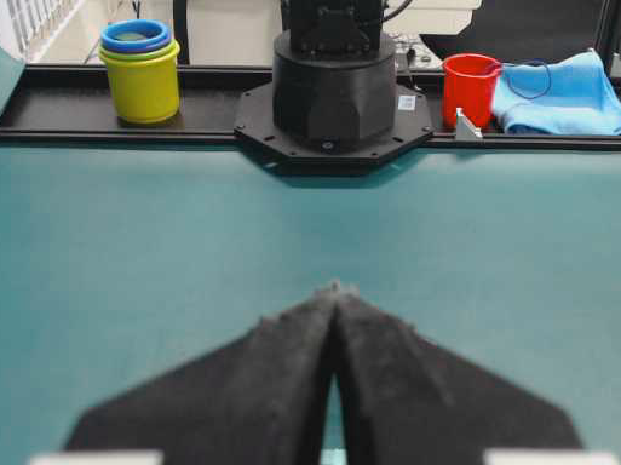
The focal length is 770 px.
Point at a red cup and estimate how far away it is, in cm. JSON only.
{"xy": [470, 87], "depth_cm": 87.4}
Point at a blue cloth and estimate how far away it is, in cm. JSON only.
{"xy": [562, 93], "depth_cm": 95.8}
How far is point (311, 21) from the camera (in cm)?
76.7
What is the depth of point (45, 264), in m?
0.64
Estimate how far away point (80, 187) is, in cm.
77.0
